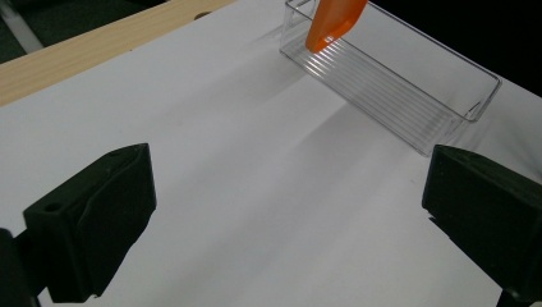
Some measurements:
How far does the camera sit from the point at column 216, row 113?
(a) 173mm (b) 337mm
(b)
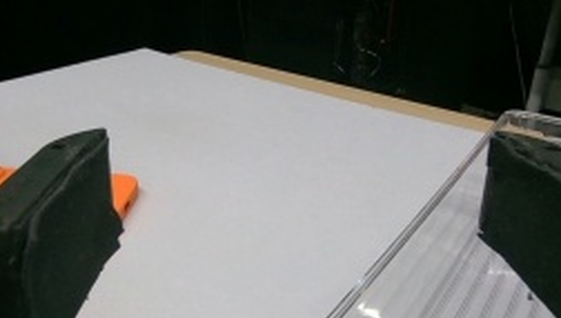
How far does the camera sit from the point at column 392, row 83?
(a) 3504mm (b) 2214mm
(b)
